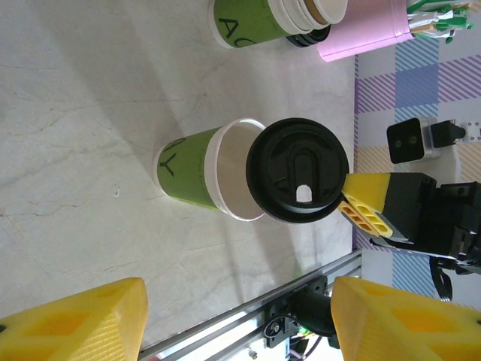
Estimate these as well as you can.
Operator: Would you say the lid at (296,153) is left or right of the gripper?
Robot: right
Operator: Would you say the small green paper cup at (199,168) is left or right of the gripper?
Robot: left
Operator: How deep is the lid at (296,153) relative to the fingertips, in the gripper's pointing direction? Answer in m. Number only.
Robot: 0.156
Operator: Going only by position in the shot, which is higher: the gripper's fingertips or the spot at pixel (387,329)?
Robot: the gripper's fingertips
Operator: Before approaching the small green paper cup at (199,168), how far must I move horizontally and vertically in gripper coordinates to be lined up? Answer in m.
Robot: 0.030 to the left, 0.023 down
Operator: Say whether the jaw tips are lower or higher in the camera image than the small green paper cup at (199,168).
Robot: lower
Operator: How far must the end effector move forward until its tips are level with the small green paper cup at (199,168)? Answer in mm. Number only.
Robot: 152
